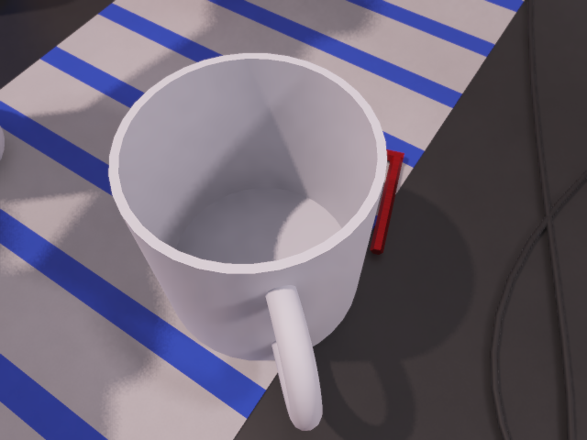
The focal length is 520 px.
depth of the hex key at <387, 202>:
25.2 centimeters.
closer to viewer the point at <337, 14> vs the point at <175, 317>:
The point at <175, 317>.
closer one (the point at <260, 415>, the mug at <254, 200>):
The point at <260, 415>.
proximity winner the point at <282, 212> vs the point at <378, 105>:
The point at <282, 212>.
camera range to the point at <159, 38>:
32.1 centimeters.
